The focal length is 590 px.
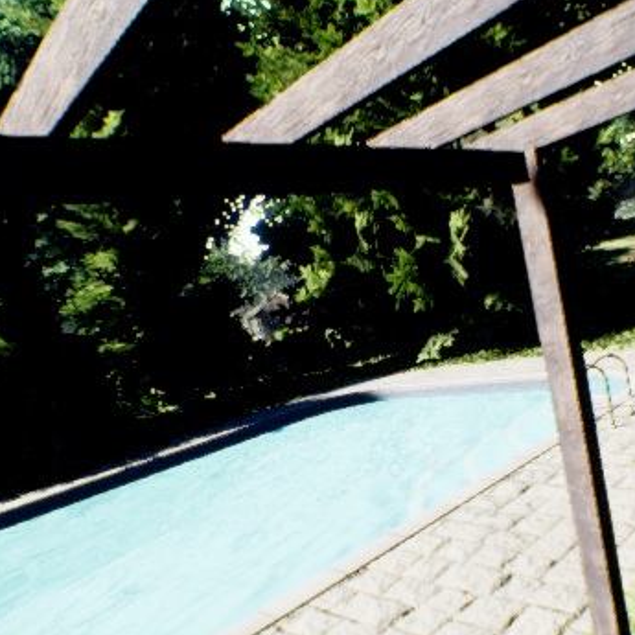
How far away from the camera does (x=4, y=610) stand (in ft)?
40.1

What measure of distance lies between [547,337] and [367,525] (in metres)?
10.2

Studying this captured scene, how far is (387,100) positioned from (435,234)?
5205 mm

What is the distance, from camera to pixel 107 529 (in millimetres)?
13685

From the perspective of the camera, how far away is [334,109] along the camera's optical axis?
79.0 inches

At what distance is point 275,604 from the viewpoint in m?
5.03

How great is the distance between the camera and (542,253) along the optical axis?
3.15 metres

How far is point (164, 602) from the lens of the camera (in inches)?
454

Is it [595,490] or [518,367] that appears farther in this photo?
[518,367]

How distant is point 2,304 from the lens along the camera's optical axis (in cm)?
2083

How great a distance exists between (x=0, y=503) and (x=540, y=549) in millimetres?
12837

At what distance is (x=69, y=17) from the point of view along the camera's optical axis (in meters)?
1.46

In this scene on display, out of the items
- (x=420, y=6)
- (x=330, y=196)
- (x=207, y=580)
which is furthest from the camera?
(x=330, y=196)

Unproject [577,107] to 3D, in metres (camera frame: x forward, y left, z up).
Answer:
(2.97, -1.29, 1.01)

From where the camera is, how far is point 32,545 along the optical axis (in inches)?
501

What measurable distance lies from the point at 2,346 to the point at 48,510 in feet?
30.1

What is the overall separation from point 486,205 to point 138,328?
47.1 ft

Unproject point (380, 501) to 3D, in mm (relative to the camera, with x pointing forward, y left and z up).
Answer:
(13577, -1513, -4454)

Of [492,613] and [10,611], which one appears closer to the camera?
[492,613]

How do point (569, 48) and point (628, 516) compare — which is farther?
point (628, 516)

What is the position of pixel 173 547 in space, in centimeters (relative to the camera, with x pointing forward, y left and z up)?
(1450, 357, -582)

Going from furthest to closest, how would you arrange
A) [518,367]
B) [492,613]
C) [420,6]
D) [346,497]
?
[518,367]
[346,497]
[492,613]
[420,6]

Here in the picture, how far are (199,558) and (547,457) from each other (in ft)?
30.0
